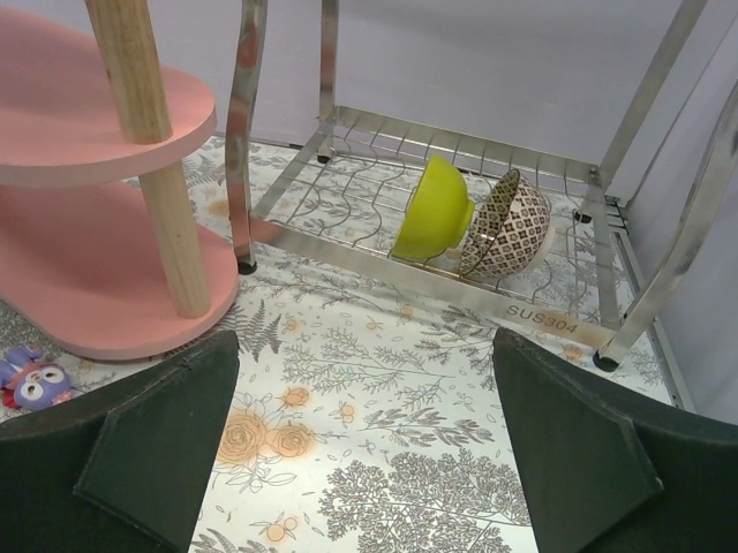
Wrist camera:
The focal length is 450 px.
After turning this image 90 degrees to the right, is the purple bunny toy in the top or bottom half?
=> Top.
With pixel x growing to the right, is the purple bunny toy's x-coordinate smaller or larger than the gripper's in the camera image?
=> Smaller.
